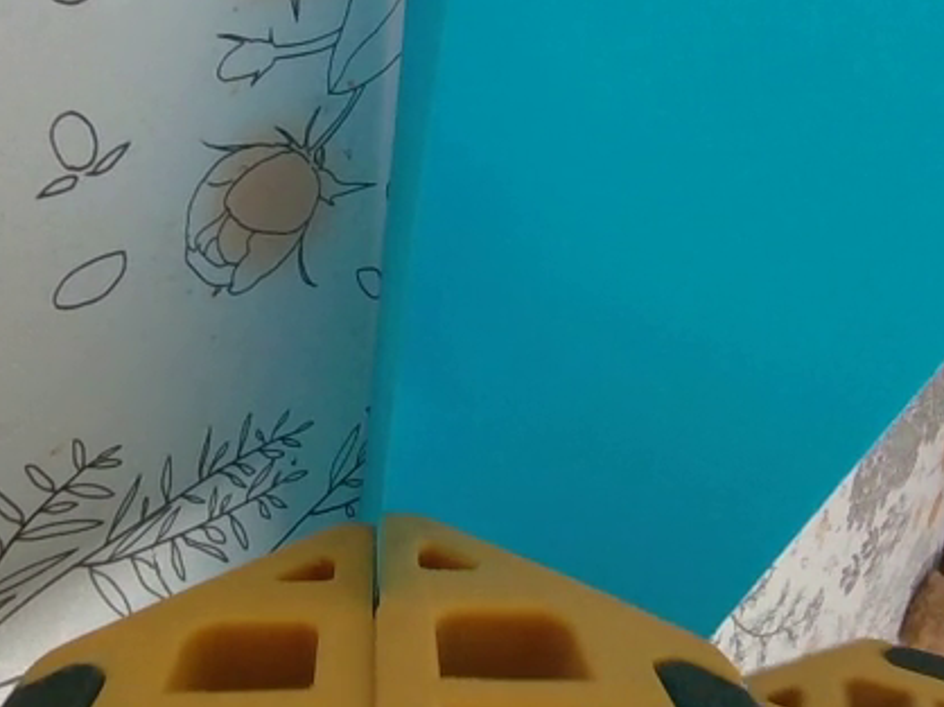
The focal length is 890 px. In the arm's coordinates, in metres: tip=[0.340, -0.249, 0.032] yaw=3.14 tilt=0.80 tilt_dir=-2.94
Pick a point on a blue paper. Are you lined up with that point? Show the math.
Blue paper: at (726, 166)
Going straight down, the gripper lands at: (246, 482)
Gap right in the picture ~ 0.046 m
Gap up in the picture ~ 0.036 m
Picture right, in the arm's axes = (cos(yaw), sin(yaw)) = (cos(3.14), sin(3.14)) = (-1.000, 0.002)
Picture up, in the arm's axes = (-sin(yaw), cos(yaw)) = (-0.002, -1.000)
Move = gap right * picture right + gap up * picture up = 0.046 * (-1.000, 0.002) + 0.036 * (-0.002, -1.000) = (-0.046, -0.036) m
New position = tip + move = (0.340, -0.249) + (-0.046, -0.036) = (0.294, -0.285) m
Distance to move = sqrt((-0.046)**2 + (-0.036)**2) = 0.058 m
Lined up (within 0.02 m)? 0.058 >= 0.02, so no
